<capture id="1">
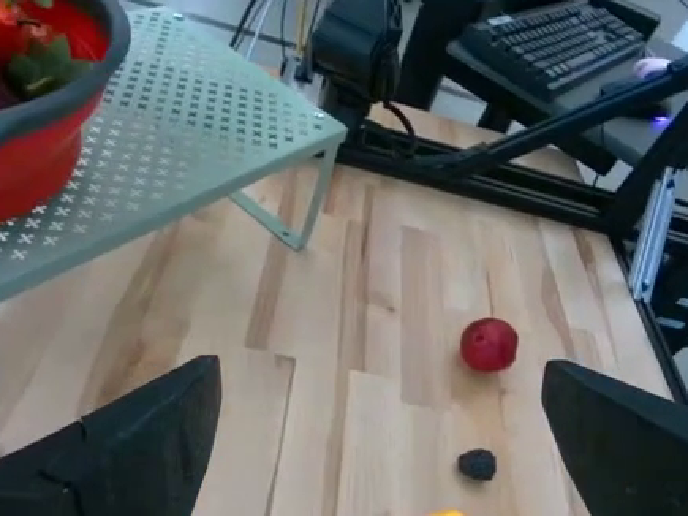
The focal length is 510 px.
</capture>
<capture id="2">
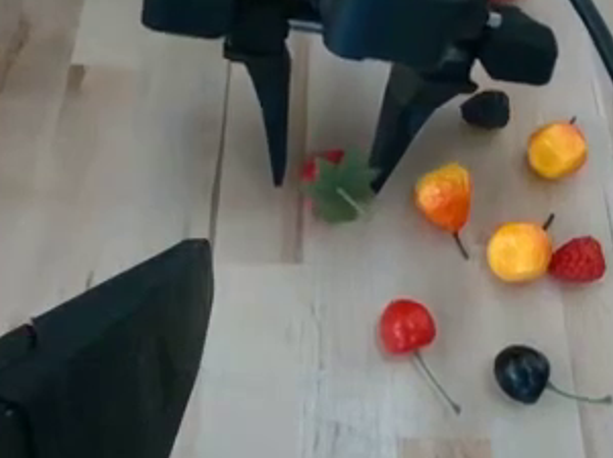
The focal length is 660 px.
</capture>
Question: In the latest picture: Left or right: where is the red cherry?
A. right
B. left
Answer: A.

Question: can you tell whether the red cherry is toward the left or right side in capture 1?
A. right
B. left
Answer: A.

